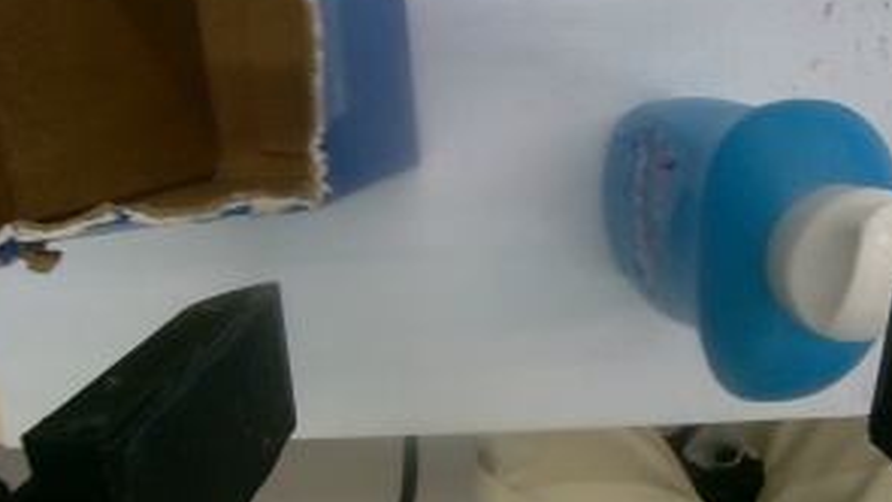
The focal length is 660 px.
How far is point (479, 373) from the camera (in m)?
0.336
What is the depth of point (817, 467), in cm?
52.8
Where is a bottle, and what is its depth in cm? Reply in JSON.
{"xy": [769, 234], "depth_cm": 14.8}
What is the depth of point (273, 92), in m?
0.299
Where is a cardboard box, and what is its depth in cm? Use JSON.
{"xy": [146, 52], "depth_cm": 24.6}
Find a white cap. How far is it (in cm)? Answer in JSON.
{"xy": [854, 246], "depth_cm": 12.5}
